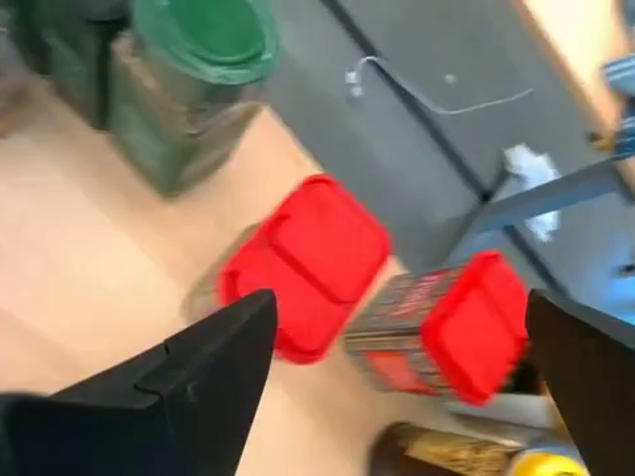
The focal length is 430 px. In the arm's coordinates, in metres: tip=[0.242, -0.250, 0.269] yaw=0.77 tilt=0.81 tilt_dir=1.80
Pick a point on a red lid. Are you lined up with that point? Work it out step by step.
Red lid: at (311, 257)
Going straight down, the gripper lands at: (323, 325)
Offset right in the image ≈ -0.006 m
Offset up in the image ≈ 0.024 m
Image right, in the arm's axes = (cos(yaw), sin(yaw)) = (cos(0.77), sin(0.77)) = (0.718, 0.696)
Image up, in the arm's axes = (-sin(yaw), cos(yaw)) = (-0.696, 0.718)
Move = offset right · image right + offset up · image up = -0.006 · (0.718, 0.696) + 0.024 · (-0.696, 0.718) = (-0.021, 0.013) m
Goal = tip + move = (0.242, -0.250) + (-0.021, 0.013) = (0.221, -0.237) m
Distance to move = √((-0.021)² + 0.013²) = 0.025 m
Lined up (within 0.02 m)? 0.025 ≥ 0.02, so no
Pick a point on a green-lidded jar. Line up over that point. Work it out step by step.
Green-lidded jar: at (209, 39)
Going straight down, the gripper lands at: (323, 325)
Offset right in the image ≈ -0.052 m
Offset up in the image ≈ 0.080 m
Image right, in the arm's axes = (cos(yaw), sin(yaw)) = (cos(0.77), sin(0.77)) = (0.718, 0.696)
Image up, in the arm's axes = (-sin(yaw), cos(yaw)) = (-0.696, 0.718)
Move = offset right · image right + offset up · image up = -0.052 · (0.718, 0.696) + 0.080 · (-0.696, 0.718) = (-0.093, 0.021) m
Goal = tip + move = (0.242, -0.250) + (-0.093, 0.021) = (0.149, -0.229) m
Distance to move = √((-0.093)² + 0.021²) = 0.095 m
Lined up already (within 0.02 m)? 0.095 ≥ 0.02, so no
